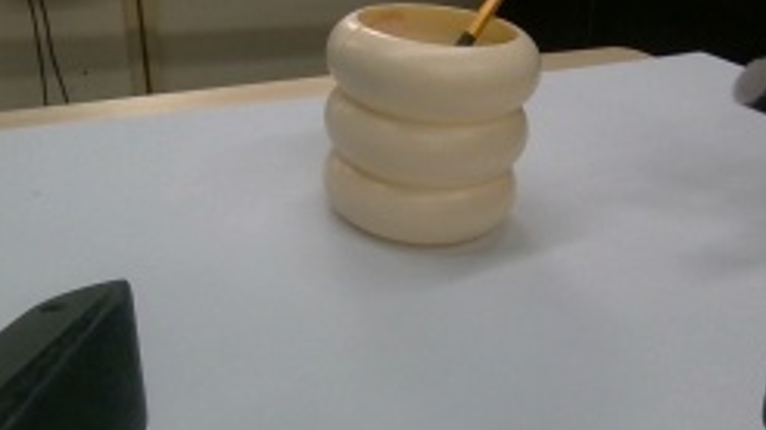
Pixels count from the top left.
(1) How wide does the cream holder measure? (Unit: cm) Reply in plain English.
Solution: Just about 9.7cm.
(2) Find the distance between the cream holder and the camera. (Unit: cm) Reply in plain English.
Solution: 29.2cm.
